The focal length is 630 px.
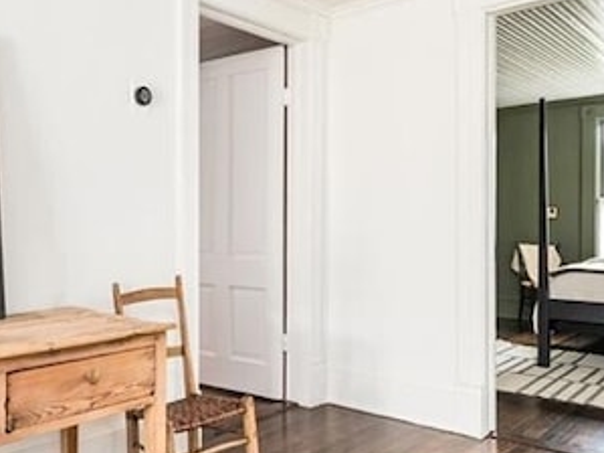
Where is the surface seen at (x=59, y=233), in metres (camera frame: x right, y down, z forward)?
(-1.02, 0.03, 2.54)

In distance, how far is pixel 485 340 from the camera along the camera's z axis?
3700 millimetres

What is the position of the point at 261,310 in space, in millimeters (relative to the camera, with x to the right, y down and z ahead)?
(-278, 546, 4142)

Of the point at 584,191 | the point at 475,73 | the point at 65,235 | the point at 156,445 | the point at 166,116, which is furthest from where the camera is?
the point at 584,191

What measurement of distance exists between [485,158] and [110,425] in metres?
2.43

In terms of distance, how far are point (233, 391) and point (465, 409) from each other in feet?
4.81

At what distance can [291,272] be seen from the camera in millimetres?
4088

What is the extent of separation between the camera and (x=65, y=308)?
8.20 ft

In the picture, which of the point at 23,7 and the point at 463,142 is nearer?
the point at 23,7

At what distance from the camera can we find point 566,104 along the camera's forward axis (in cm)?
813

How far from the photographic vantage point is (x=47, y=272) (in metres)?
2.48

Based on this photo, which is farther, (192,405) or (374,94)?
(374,94)

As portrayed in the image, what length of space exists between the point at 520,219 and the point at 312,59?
16.4 ft

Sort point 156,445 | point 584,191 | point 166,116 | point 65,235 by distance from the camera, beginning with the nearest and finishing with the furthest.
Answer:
point 156,445 < point 65,235 < point 166,116 < point 584,191

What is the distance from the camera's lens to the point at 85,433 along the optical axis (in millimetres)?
2619

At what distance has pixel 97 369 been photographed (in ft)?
6.43

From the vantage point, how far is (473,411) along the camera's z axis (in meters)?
3.67

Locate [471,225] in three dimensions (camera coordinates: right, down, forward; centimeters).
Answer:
(90, 0, 372)

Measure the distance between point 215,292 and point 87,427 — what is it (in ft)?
5.92

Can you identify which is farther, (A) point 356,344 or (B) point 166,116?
(A) point 356,344

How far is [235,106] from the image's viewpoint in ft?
14.0

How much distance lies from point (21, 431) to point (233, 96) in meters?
2.96

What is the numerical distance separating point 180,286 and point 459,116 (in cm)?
188
